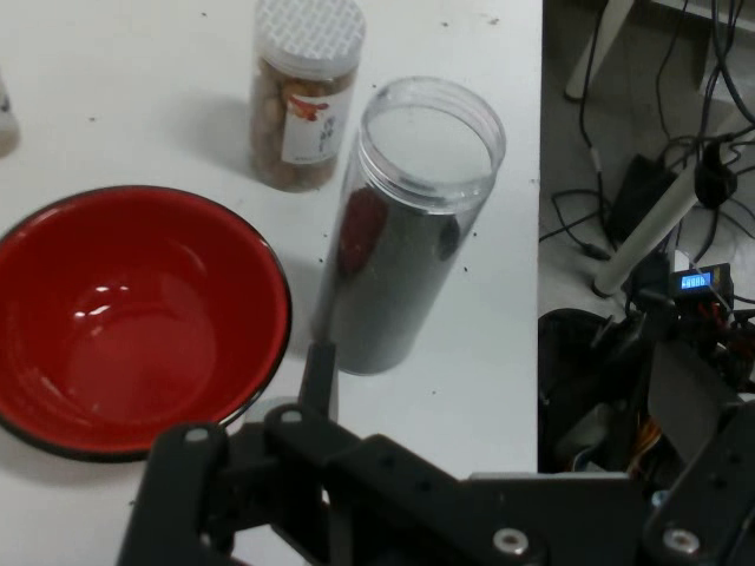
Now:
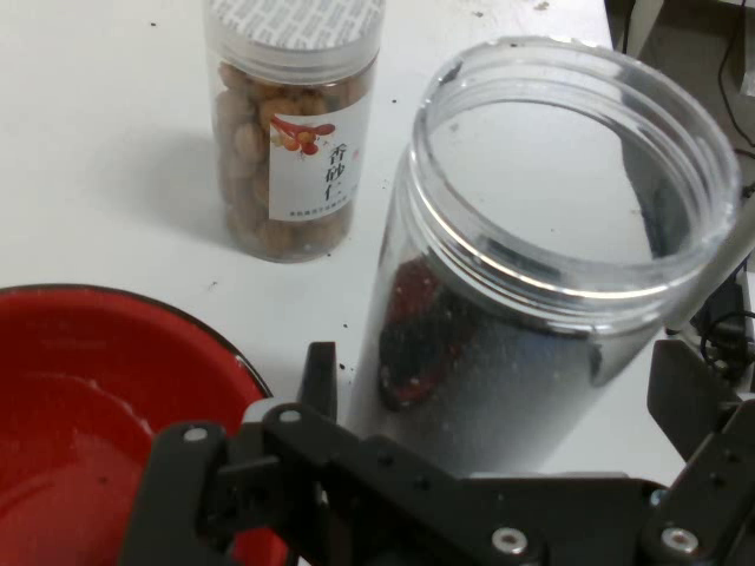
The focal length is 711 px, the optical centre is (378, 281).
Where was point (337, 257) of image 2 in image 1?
[324, 191]
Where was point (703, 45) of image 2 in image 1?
[670, 45]
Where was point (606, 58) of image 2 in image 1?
[456, 92]
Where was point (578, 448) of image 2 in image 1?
[466, 324]
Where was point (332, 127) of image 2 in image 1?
[327, 105]
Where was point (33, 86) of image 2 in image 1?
[118, 53]
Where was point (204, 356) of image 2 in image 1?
[241, 237]
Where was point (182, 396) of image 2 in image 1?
[224, 262]
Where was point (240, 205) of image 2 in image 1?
[262, 150]
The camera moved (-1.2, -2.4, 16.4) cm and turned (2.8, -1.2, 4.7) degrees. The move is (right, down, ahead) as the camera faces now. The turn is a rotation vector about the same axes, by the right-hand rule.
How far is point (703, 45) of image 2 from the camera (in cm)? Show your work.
Same point in image 1: (670, 45)
Lens distortion: small
Corrected for the turn = (670, 45) rotated by (-2.8, 1.2, -4.7) degrees = (664, 58)
Disparity in x = 664 − 703 = -39 px
Pixels from centre = 664 − 378 = 286 px
Depth = (focal length × move right − pixels from centre × move ahead) / disparity = (711 × (-1.2) − 286 × 16.4) / (-39) = (-853.2 − 4690.4) / (-39) = -5543.6 / (-39) = 142.1 cm
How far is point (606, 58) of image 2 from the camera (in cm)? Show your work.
Same point in image 1: (456, 92)
Lens distortion: small
Corrected for the turn = (456, 92) rotated by (-2.8, 1.2, -4.7) degrees = (456, 122)
Disparity in x = 456 − 606 = -150 px
Pixels from centre = 456 − 378 = 78 px
Depth = (focal length × move right − pixels from centre × move ahead) / disparity = (711 × (-1.2) − 78 × 16.4) / (-150) = (-853.2 − 1279.2) / (-150) = -2132.4 / (-150) = 14.2 cm
